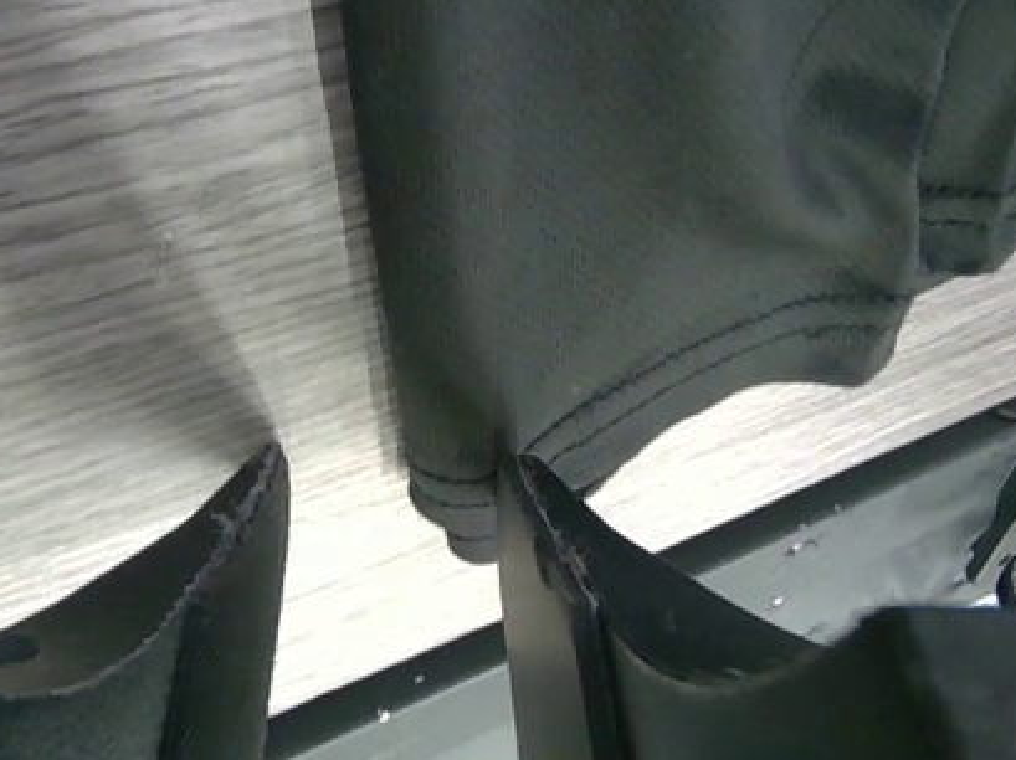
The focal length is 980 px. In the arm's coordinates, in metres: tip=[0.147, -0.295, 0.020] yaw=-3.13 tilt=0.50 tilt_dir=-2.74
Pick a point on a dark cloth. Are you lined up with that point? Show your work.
Dark cloth: at (741, 48)
Going straight down, the gripper lands at: (368, 429)
Error right in the image ≈ 0.053 m
Error up in the image ≈ 0.057 m
Image right, in the arm's axes = (cos(yaw), sin(yaw)) = (cos(-3.13), sin(-3.13)) = (-1.000, -0.012)
Image up, in the arm's axes = (-sin(yaw), cos(yaw)) = (0.012, -1.000)
Move = error right × image right + error up × image up = 0.053 × (-1.000, -0.012) + 0.057 × (0.012, -1.000) = (-0.052, -0.058) m
Target = tip + move = (0.147, -0.295) + (-0.052, -0.058) = (0.095, -0.353) m
Distance to move = √((-0.052)² + (-0.058)²) = 0.078 m
Lined up (within 0.02 m)? 0.078 ≥ 0.02, so no
